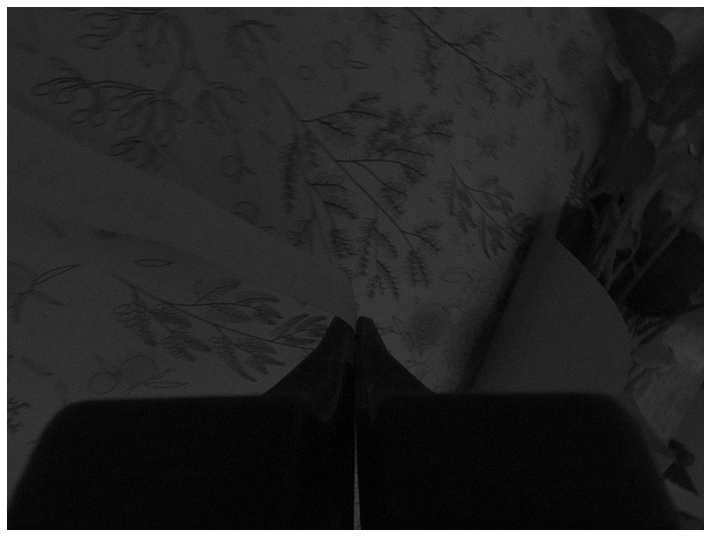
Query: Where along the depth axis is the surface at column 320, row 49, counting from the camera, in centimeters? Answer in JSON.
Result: {"value_cm": 14.7}
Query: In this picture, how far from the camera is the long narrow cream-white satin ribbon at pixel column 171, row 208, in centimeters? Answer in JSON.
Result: {"value_cm": 13.3}
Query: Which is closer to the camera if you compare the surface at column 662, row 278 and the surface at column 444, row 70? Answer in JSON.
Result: {"value": "surface at column 444, row 70"}
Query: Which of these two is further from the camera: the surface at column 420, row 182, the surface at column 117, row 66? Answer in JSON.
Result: {"value": "surface at column 420, row 182"}
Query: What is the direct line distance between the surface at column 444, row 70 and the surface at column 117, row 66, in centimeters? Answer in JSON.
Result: {"value_cm": 12.5}
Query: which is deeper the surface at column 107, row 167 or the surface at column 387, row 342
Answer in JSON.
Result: {"value": "surface at column 387, row 342"}
